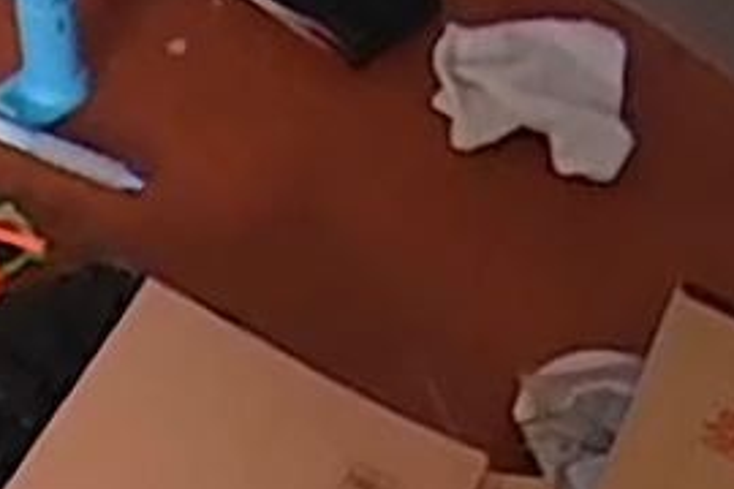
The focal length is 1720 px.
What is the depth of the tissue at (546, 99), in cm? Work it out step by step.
Edge pixels: (431, 100), (623, 100)
Real span: about 10.4 cm
Span in the image = 623 - 431 = 192 px
Distance = focal length * real span / span in the image = 1720 * 10.4 / 192 = 93.2 cm
